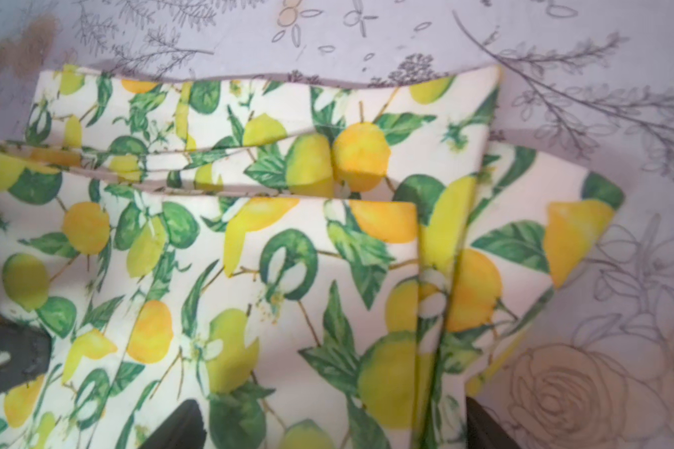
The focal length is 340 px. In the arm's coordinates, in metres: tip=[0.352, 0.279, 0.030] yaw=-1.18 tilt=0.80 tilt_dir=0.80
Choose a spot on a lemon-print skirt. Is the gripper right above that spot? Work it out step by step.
Lemon-print skirt: pixel (291, 255)
Going straight down, the gripper lands at: (323, 420)
Gap right in the picture ~ -0.006 m
Gap up in the picture ~ 0.043 m
Picture right, in the arm's axes = (cos(yaw), sin(yaw)) = (cos(-1.18), sin(-1.18)) = (0.381, -0.925)
Picture up, in the arm's axes = (-sin(yaw), cos(yaw)) = (0.925, 0.381)
Move = gap right * picture right + gap up * picture up = -0.006 * (0.381, -0.925) + 0.043 * (0.925, 0.381) = (0.037, 0.022) m
Goal = tip + move = (0.352, 0.279) + (0.037, 0.022) = (0.389, 0.301) m
Length of the move = sqrt(0.037**2 + 0.022**2) = 0.043 m
Lined up (within 0.02 m)? 0.043 >= 0.02, so no
